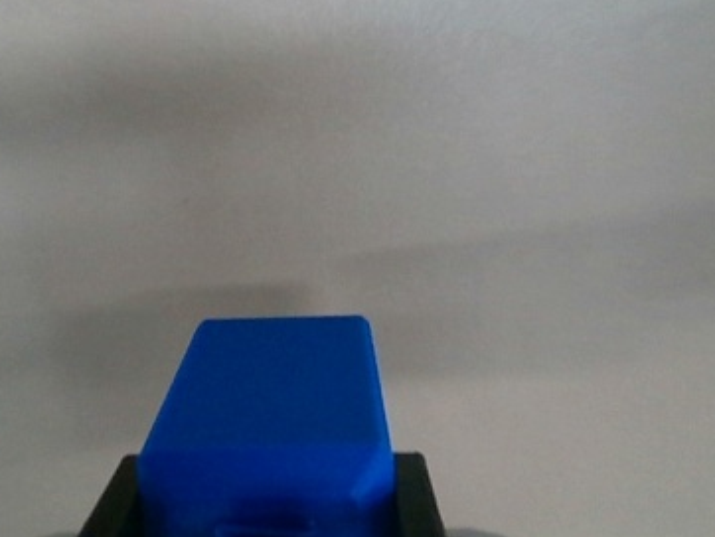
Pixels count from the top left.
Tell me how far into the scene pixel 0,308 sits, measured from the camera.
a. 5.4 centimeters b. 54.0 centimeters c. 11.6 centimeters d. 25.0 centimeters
d. 25.0 centimeters
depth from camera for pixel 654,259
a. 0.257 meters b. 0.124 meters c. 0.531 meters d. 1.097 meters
a. 0.257 meters
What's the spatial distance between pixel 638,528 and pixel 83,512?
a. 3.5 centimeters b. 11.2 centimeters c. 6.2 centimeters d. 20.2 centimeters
d. 20.2 centimeters
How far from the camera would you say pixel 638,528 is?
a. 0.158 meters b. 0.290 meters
b. 0.290 meters
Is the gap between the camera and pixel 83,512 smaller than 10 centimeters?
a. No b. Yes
a. No
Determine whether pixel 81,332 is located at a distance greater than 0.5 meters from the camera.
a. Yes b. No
b. No
